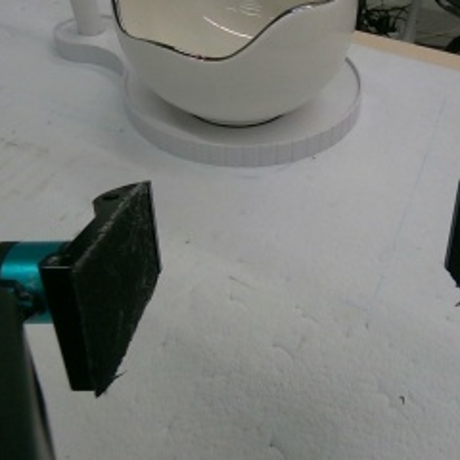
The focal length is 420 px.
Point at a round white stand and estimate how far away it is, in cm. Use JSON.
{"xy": [305, 131], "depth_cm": 25.5}
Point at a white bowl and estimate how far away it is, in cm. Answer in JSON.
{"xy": [234, 58], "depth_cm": 19.2}
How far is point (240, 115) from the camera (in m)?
0.230
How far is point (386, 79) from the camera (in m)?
0.327
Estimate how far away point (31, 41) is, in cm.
34.9
